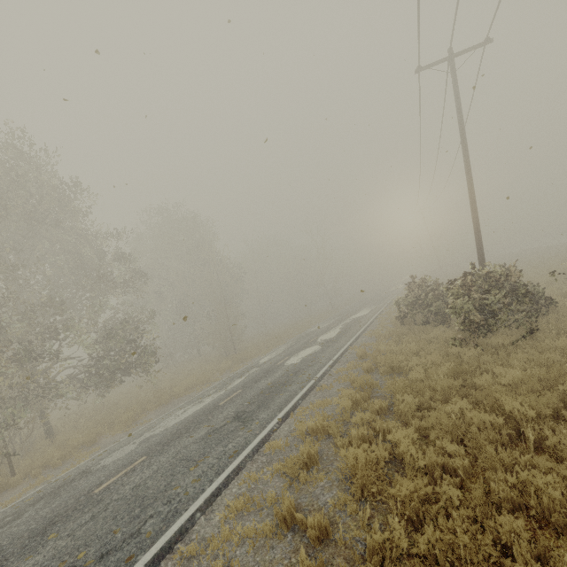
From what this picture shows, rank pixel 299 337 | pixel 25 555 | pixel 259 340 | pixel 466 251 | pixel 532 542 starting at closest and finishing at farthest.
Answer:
pixel 532 542 → pixel 25 555 → pixel 299 337 → pixel 259 340 → pixel 466 251

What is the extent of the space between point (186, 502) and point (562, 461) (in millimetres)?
6873

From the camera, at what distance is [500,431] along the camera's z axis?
215 inches

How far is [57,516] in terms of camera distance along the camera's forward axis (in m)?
6.71

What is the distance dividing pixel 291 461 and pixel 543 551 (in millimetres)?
3949

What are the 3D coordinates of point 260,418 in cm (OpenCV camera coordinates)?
(-73, 437, 917)

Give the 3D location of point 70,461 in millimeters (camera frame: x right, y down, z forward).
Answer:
(-8561, 7137, 11391)

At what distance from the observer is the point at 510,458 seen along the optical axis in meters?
4.51

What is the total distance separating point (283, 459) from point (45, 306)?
1390cm

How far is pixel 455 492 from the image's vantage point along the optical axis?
163 inches

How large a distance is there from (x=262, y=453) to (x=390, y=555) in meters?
4.14

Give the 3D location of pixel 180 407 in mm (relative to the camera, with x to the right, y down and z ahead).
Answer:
(-4952, 5972, 13602)

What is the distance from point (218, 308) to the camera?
86.4 ft

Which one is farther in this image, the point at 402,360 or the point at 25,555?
the point at 402,360

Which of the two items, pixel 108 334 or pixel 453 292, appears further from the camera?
pixel 108 334

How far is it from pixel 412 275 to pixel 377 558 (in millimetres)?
14356

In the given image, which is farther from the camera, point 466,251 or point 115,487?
point 466,251

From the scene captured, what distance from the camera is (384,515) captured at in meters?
4.45

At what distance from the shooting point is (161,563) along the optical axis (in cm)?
467

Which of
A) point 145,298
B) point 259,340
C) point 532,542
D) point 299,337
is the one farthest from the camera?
point 259,340

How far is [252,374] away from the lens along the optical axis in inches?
619

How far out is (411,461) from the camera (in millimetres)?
5008
